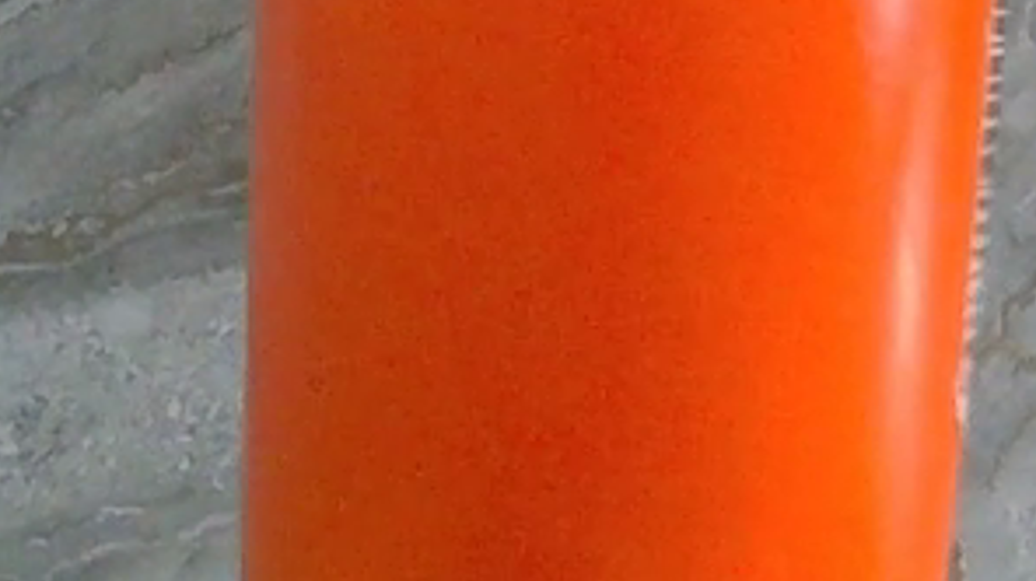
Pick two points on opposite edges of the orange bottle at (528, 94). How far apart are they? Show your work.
Physical size ≈ 4.5 cm
Edge pixels: (255, 79), (982, 120)
Size in the image = sqrt((982 - 255)^2 + (120 - 79)^2) = 728 px
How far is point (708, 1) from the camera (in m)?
0.075
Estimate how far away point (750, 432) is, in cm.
8.1
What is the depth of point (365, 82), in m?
0.078
